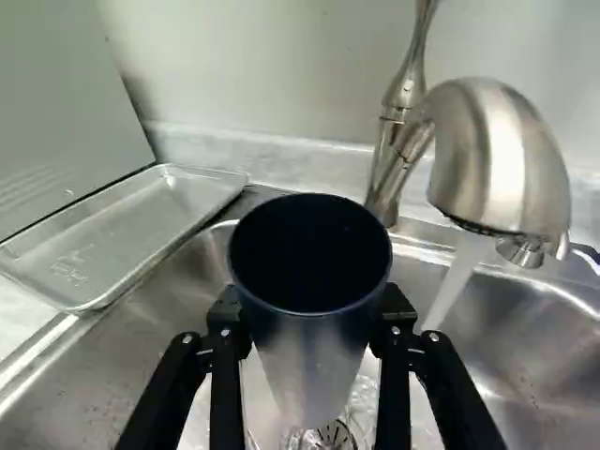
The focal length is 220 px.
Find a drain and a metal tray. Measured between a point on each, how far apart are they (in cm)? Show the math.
Drain: pixel (332, 436), depth ≈ 32.7 cm
Metal tray: pixel (88, 252), depth ≈ 31.3 cm
Offset in the image plane ≈ 44.0 cm
Depth offset = 32.7 - 31.3 = 1.4 cm
Distance = sqrt(offset in the image plane^2 + depth offset^2) = sqrt(44.0^2 + 1.4^2) = 44.0 cm
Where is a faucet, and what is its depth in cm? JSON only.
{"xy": [499, 180], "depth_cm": 8.7}
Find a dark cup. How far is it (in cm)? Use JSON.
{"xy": [309, 258], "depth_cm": 17.0}
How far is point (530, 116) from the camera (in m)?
0.092
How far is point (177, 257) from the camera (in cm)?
31.3
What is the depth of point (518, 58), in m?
0.270
